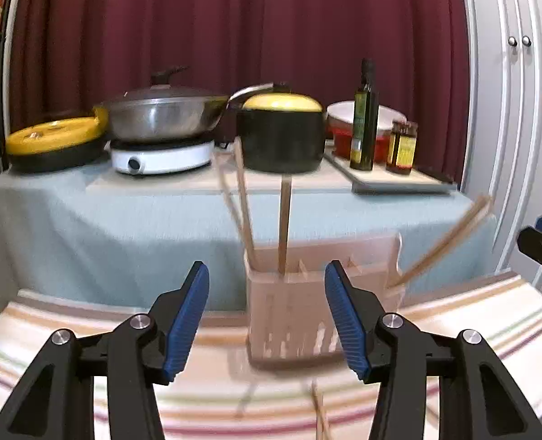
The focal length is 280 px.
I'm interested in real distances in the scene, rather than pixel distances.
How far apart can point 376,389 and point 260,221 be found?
0.339m

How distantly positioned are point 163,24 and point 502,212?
1394mm

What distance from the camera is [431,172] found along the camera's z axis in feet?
2.132

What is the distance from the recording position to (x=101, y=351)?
7.1cm

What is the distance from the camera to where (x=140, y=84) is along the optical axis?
0.828 meters

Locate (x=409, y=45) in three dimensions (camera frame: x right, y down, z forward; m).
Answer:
(0.535, -0.649, 0.812)

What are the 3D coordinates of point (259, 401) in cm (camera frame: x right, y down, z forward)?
(-1.2, 20.4, 26.5)

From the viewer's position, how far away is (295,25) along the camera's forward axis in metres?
0.777

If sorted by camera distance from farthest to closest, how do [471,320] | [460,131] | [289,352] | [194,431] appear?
[460,131]
[471,320]
[289,352]
[194,431]

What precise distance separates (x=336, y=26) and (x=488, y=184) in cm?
82.6

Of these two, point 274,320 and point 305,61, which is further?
point 305,61

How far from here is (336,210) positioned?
0.531 m

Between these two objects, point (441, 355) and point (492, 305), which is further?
point (492, 305)

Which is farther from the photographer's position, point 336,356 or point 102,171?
point 102,171

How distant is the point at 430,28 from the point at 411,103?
31.8 centimetres

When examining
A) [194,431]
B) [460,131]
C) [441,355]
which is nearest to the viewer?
[441,355]

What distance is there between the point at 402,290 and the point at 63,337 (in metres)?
0.319

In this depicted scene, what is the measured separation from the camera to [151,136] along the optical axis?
0.500 meters

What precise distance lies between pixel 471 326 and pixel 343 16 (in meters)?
1.006

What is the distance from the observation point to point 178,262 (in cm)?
47.9

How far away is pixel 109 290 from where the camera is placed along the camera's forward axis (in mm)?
488

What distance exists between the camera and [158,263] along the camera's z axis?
18.68 inches

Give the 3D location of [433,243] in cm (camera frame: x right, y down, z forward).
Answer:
(35.0, 5.6, 53.0)
